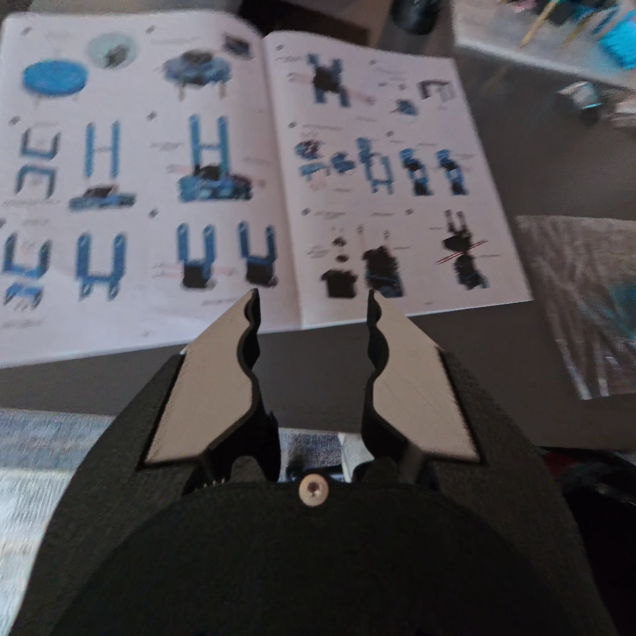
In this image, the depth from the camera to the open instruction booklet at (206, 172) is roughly 20.4 centimetres.
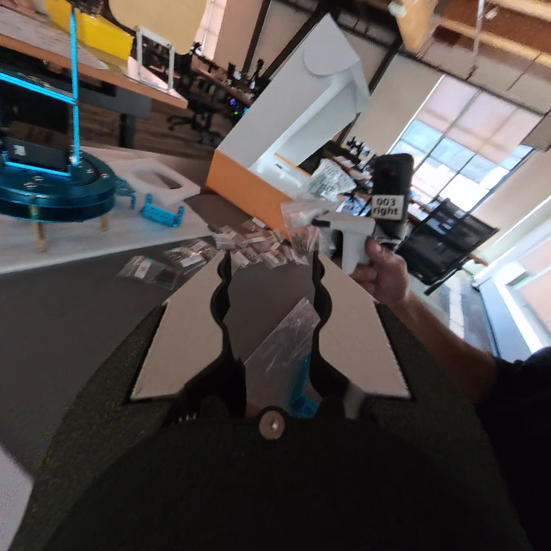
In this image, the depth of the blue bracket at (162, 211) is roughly 35.1 centimetres.
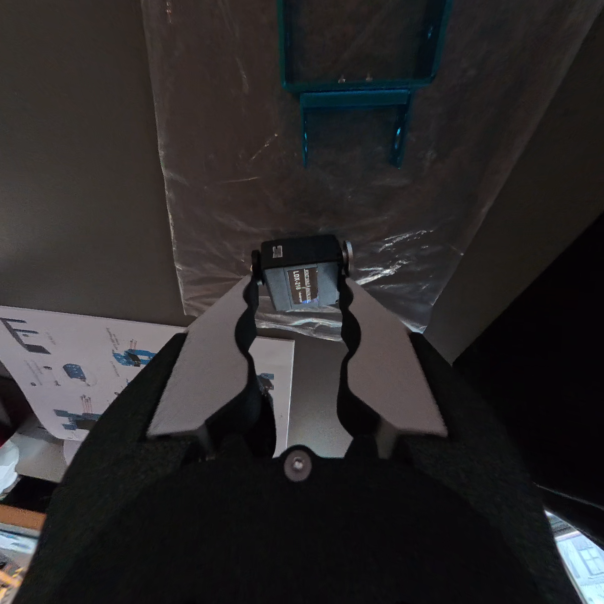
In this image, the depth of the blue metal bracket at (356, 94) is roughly 9.6 centimetres.
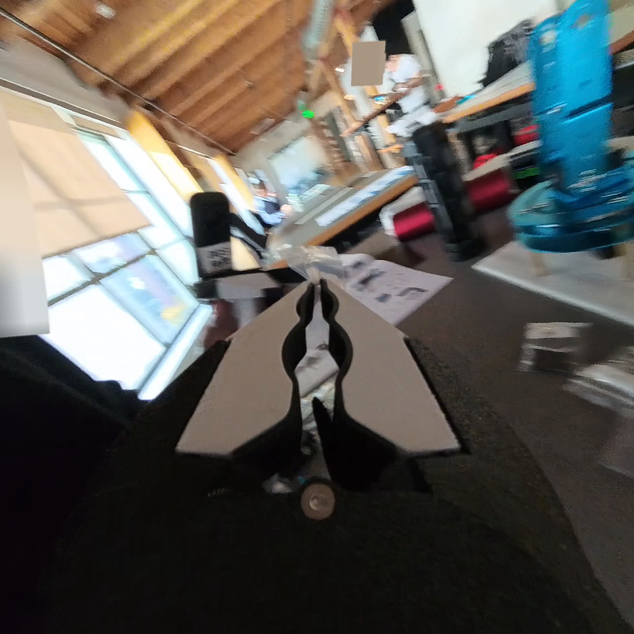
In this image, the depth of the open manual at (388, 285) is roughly 48.7 centimetres.
